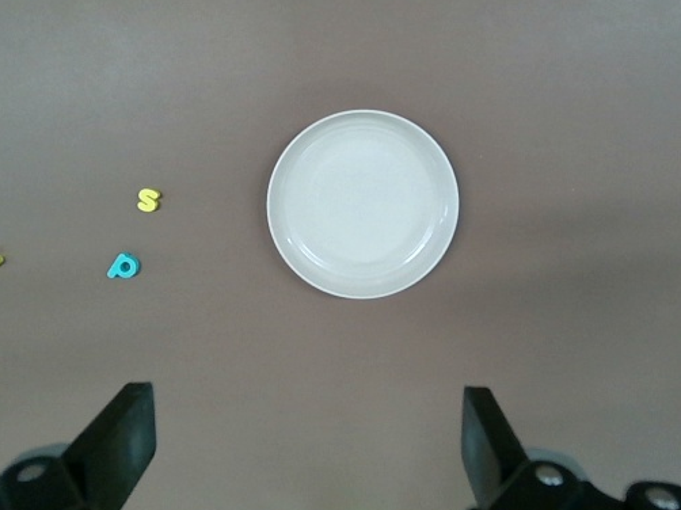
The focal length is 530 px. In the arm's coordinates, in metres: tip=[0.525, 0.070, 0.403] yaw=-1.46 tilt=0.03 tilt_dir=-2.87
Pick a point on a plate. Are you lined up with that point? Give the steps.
Plate: pixel (364, 191)
Spot straight below the gripper: (332, 208)
Gap right in the image ≈ 0.034 m
Gap up in the image ≈ 0.017 m
Image right, in the arm's axes = (cos(yaw), sin(yaw)) = (cos(-1.46), sin(-1.46)) = (0.111, -0.994)
Image up, in the arm's axes = (-sin(yaw), cos(yaw)) = (0.994, 0.111)
Move = gap right * image right + gap up * image up = 0.034 * (0.111, -0.994) + 0.017 * (0.994, 0.111) = (0.021, -0.032) m
Target = tip + move = (0.525, 0.070) + (0.021, -0.032) = (0.546, 0.038) m
Distance to move = sqrt(0.021^2 + (-0.032)^2) = 0.038 m
Lined up (within 0.02 m)? 0.038 >= 0.02, so no
